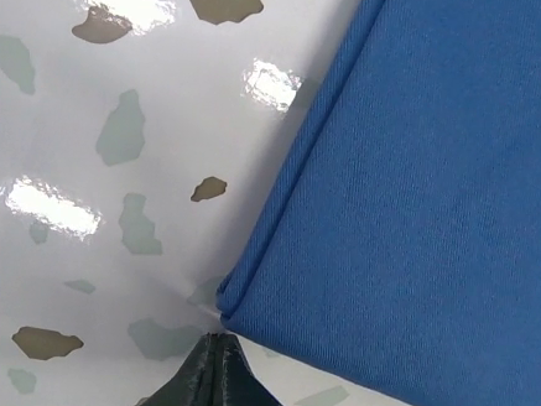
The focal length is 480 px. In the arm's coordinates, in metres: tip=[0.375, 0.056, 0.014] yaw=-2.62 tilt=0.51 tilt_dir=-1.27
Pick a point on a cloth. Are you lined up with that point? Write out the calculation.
Cloth: pixel (438, 256)
Where the gripper would land: (220, 338)
Offset right in the image ≈ 0.065 m
Offset up in the image ≈ 0.026 m
Image right, in the arm's axes = (cos(yaw), sin(yaw)) = (cos(-2.62), sin(-2.62)) = (-0.867, -0.498)
Image up, in the arm's axes = (-sin(yaw), cos(yaw)) = (0.498, -0.867)
Move = offset right × image right + offset up × image up = 0.065 × (-0.867, -0.498) + 0.026 × (0.498, -0.867) = (-0.043, -0.055) m
New position = tip + move = (0.375, 0.056) + (-0.043, -0.055) = (0.332, 0.001) m
Distance to move = √((-0.043)² + (-0.055)²) = 0.070 m
Lined up (within 0.02 m)? 0.070 ≥ 0.02, so no
